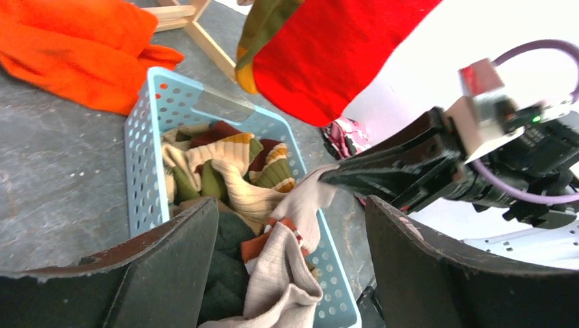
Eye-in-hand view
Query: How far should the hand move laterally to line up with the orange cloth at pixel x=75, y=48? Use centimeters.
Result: 20.8 left
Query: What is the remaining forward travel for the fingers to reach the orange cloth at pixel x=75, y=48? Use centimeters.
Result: 18.7
